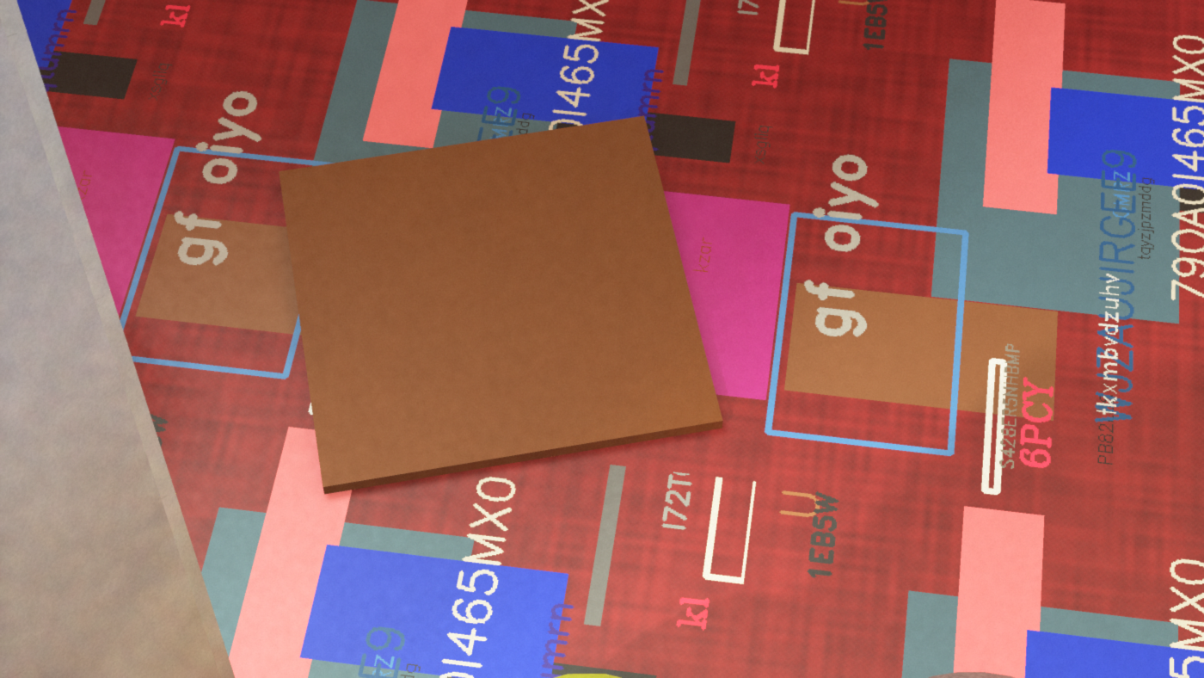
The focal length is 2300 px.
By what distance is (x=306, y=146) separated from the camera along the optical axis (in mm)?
645

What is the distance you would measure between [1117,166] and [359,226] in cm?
21.0

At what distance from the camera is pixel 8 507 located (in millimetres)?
411

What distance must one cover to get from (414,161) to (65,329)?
0.807 ft

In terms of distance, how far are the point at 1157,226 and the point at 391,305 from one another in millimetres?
209

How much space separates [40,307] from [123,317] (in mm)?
226

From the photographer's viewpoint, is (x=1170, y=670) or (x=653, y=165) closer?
(x=1170, y=670)

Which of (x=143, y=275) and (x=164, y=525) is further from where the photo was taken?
(x=143, y=275)

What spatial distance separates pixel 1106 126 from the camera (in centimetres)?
64.6

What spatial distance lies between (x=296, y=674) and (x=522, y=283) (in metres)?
0.124

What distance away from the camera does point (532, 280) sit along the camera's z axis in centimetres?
61.3

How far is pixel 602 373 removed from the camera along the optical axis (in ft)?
1.956

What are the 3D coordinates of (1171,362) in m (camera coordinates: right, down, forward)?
(0.149, 0.006, 0.601)

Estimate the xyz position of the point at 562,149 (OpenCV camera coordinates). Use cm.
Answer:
(-1.1, -5.3, 63.8)

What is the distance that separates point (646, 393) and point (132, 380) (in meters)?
0.188

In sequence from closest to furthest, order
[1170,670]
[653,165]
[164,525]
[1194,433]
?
[164,525] → [1170,670] → [1194,433] → [653,165]

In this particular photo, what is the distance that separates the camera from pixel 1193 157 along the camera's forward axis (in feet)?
2.096

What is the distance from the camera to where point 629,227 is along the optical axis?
2.043ft

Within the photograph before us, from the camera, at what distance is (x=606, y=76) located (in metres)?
0.658

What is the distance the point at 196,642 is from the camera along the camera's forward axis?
1.657 feet

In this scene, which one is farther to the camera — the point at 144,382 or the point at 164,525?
the point at 144,382

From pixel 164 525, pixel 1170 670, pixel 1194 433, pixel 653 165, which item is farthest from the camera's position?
pixel 653 165

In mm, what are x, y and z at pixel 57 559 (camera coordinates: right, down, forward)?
(-103, 42, 435)
